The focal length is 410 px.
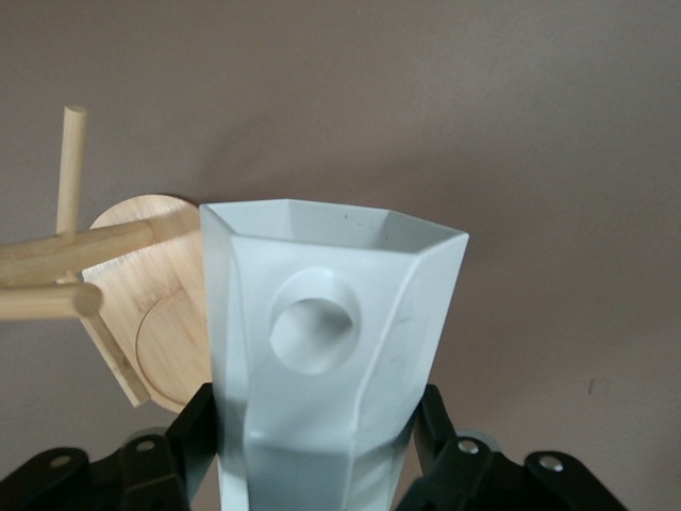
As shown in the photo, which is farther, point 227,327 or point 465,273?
point 465,273

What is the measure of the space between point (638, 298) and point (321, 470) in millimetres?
472

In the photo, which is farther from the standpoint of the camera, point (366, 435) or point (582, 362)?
point (582, 362)

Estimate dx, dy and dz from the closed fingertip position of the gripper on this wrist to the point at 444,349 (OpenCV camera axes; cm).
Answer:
(11.6, 3.2, 26.8)

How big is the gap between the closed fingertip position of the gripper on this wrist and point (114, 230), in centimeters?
22.9

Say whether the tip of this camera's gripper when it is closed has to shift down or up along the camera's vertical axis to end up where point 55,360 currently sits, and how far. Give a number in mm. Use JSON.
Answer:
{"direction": "down", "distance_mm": 33}

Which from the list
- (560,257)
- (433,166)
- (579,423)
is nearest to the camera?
(433,166)

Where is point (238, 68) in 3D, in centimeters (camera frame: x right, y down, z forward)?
(-9.4, -17.1, 36.6)

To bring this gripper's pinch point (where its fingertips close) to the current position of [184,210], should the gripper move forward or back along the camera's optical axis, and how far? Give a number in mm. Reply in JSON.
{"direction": "forward", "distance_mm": 205}

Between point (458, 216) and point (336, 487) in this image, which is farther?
point (458, 216)

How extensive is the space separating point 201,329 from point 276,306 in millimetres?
316

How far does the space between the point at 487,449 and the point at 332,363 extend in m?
0.048

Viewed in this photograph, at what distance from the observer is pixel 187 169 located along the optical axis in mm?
375

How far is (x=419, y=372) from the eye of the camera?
0.126 meters

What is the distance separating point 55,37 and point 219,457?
38.7 centimetres

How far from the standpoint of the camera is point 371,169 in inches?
15.53

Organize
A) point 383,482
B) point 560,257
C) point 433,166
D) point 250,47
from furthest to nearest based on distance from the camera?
point 560,257 → point 433,166 → point 250,47 → point 383,482

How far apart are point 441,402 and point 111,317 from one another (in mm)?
341

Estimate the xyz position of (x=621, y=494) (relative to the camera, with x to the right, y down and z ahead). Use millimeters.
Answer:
(332, 280, 489)

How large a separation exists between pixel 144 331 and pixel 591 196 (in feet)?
1.525

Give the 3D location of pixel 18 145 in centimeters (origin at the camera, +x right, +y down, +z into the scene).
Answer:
(-28.3, -10.0, 35.5)

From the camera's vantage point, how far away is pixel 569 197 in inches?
16.65

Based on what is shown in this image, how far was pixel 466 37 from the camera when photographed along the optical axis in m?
0.385

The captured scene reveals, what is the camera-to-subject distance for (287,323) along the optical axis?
103 mm

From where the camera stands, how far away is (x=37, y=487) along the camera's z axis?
9.3cm

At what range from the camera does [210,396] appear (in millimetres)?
144

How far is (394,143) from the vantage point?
39.3 centimetres
